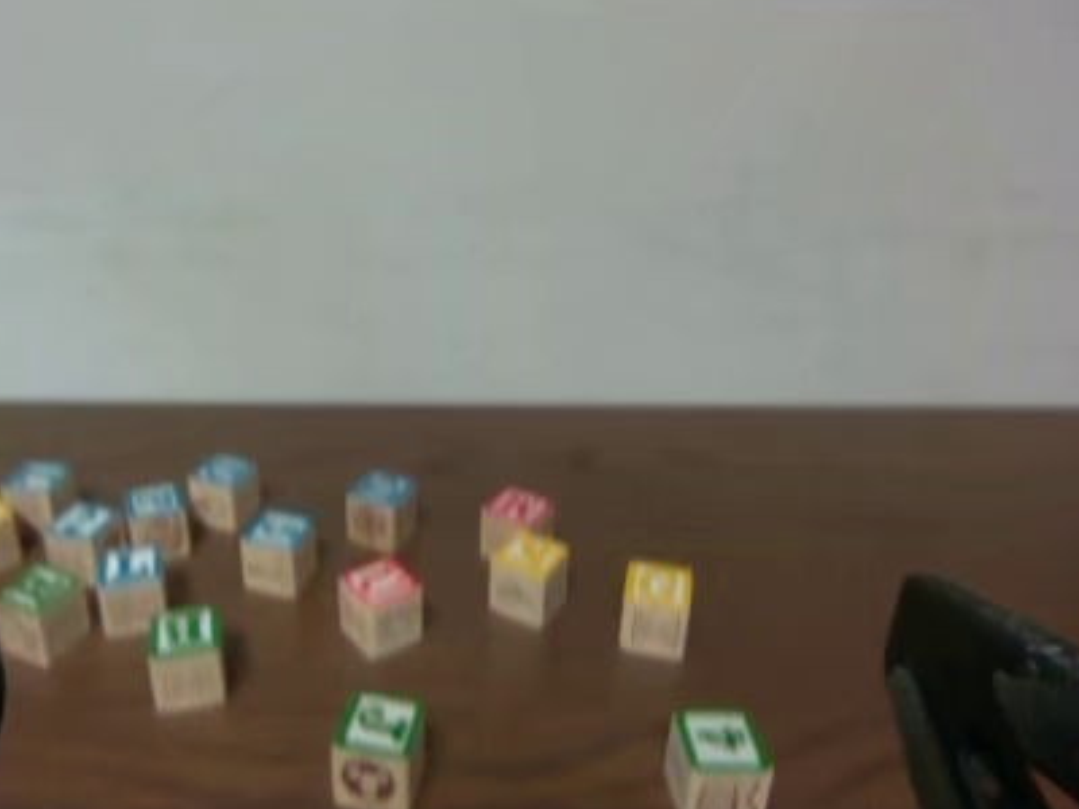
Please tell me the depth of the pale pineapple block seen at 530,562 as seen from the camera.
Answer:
43.1 cm or so.
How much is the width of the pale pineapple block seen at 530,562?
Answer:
3.6 cm, roughly.
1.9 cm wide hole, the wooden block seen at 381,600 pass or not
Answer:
no
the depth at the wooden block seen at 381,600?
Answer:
About 40.5 cm from the camera.
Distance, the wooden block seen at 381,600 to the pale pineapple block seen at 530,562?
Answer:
Looks like 7.7 cm.
